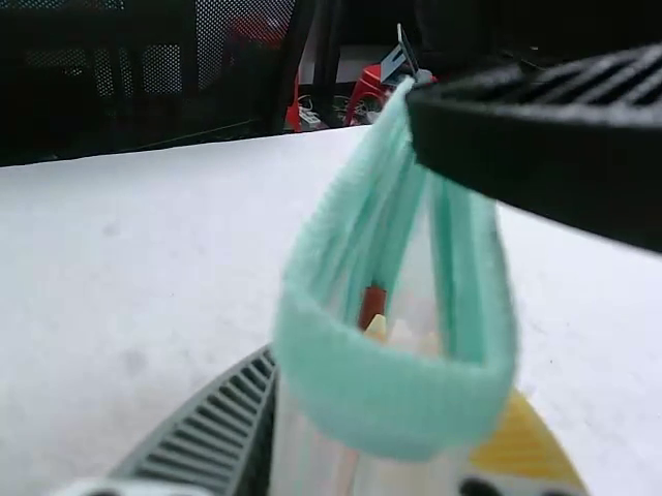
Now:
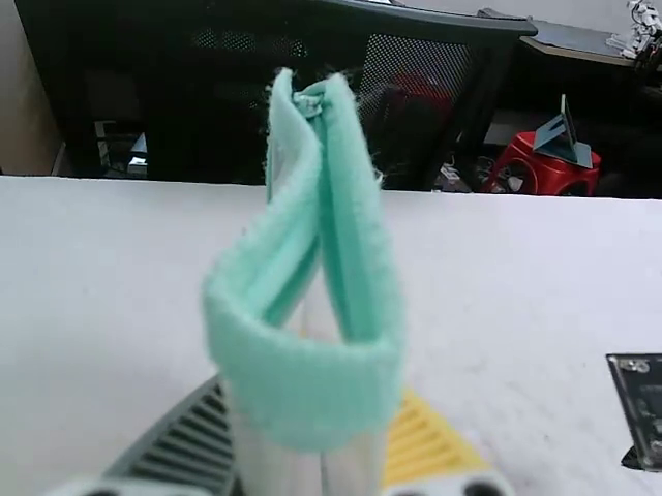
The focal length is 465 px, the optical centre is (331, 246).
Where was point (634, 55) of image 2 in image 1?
out of view
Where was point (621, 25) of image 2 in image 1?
out of view
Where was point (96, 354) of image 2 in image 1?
out of view
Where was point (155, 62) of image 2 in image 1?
out of view
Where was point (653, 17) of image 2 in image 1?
out of view
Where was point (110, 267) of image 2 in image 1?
out of view
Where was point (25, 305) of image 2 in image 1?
out of view
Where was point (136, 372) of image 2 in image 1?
out of view
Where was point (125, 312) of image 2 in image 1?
out of view
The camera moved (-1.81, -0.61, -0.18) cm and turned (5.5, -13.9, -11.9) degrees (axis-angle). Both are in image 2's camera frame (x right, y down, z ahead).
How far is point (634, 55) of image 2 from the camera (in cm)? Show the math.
Match in image 1: out of view, so can't triangulate
Estimated depth: about 183.7 cm
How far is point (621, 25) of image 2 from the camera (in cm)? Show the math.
Match in image 1: out of view, so can't triangulate
Estimated depth: about 212.9 cm
